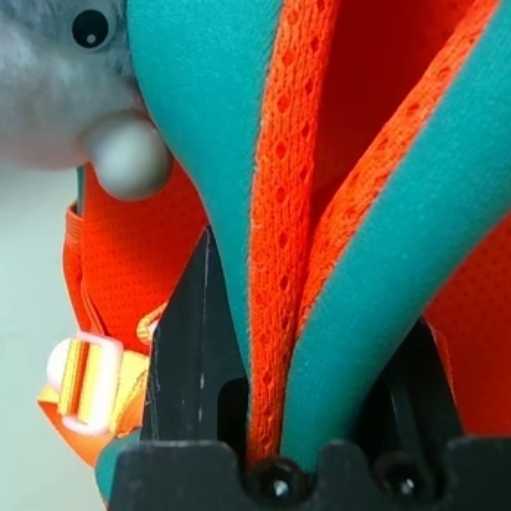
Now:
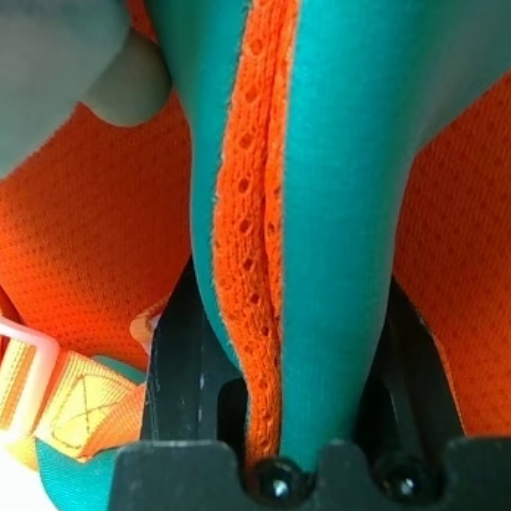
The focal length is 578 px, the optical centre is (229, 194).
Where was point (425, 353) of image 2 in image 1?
on the gripper
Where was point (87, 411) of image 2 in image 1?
hidden
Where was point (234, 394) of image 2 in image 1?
on the gripper
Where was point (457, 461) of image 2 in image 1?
on the gripper
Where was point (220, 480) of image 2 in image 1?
on the gripper
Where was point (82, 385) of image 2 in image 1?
hidden
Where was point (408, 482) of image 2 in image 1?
on the gripper
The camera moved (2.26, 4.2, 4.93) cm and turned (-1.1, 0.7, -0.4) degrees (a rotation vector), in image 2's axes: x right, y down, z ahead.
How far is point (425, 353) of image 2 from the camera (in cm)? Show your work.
Same point in image 1: it moves with the camera, so can't triangulate
Estimated depth: about 8.4 cm
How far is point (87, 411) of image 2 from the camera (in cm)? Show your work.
Same point in image 1: hidden, so can't triangulate
Estimated depth: about 13.4 cm
